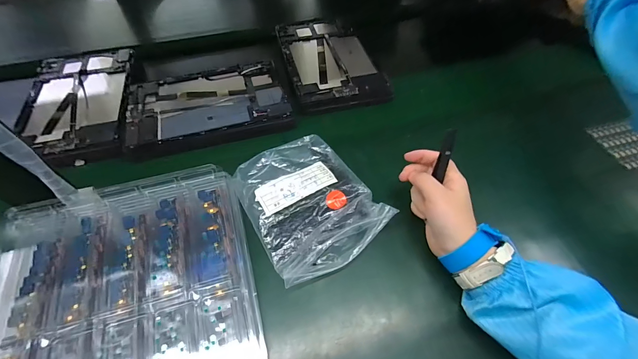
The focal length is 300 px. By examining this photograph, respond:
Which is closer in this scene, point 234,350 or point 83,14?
point 234,350

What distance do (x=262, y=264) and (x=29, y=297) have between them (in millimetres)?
213

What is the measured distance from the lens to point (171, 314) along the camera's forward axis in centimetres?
27.1

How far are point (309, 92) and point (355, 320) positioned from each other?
32.5 centimetres

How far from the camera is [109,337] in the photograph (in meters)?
0.26

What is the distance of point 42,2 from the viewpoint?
1.00 m

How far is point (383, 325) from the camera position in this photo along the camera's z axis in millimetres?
300

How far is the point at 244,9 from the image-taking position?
98.6 cm

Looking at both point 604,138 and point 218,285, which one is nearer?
point 218,285

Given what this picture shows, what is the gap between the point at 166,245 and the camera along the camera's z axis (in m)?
0.31

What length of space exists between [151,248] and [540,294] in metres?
0.36

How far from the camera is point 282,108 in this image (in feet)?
1.46

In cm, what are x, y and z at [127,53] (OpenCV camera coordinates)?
(-33.3, -22.0, 51.9)

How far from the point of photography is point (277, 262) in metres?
0.32

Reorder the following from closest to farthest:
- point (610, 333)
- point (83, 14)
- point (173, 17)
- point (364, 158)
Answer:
point (610, 333) → point (364, 158) → point (173, 17) → point (83, 14)

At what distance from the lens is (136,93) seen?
45.9cm

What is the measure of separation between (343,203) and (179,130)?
0.833 ft

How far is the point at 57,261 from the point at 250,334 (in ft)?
0.69

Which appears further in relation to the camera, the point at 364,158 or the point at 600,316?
the point at 364,158

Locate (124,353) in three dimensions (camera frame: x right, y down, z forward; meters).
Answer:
(-0.166, 0.148, 0.254)

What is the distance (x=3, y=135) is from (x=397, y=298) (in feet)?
1.30

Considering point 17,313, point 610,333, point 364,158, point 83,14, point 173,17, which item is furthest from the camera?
point 83,14

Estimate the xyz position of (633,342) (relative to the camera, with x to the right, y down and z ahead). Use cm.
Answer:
(24.2, 12.5, 23.1)
